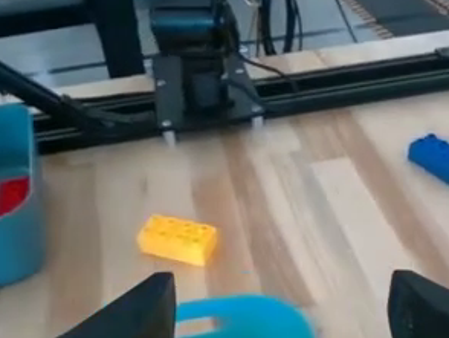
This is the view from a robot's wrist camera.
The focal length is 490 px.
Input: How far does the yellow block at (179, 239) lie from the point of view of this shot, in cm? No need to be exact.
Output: 43 cm or so.
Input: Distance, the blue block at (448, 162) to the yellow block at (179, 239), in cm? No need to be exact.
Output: About 28 cm, straight-line.
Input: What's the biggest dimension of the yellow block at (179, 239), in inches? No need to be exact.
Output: Around 3 in long.
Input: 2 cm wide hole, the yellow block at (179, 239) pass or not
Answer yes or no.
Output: no
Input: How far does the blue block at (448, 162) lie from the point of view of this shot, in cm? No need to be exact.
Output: About 49 cm.
